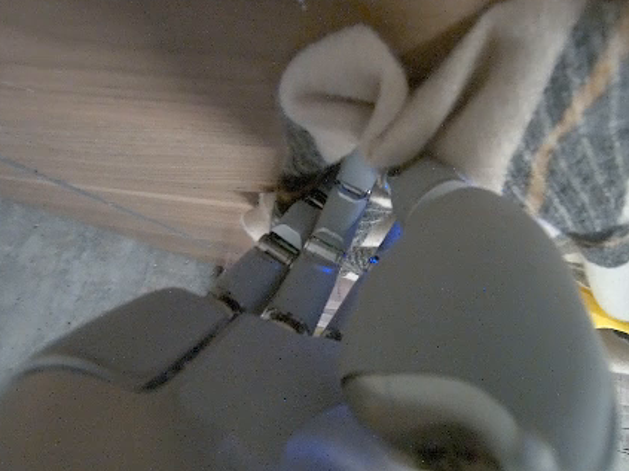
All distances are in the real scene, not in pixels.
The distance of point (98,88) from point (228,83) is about 4 centimeters.
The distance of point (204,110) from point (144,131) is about 3 centimeters.
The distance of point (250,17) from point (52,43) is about 5 centimeters.
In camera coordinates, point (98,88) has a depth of 10 centimeters.
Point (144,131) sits 12 centimeters from the camera.
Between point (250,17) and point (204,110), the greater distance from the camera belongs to point (204,110).
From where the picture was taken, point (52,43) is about 9 centimeters away.
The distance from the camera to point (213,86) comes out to 9 centimeters.
